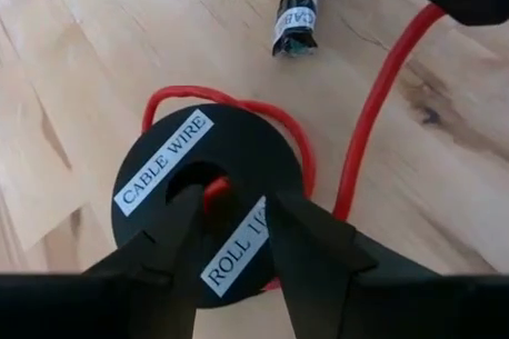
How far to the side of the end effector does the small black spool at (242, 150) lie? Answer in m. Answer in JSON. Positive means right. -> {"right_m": 0.003}
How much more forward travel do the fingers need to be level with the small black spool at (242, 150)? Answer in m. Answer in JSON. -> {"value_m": 0.018}
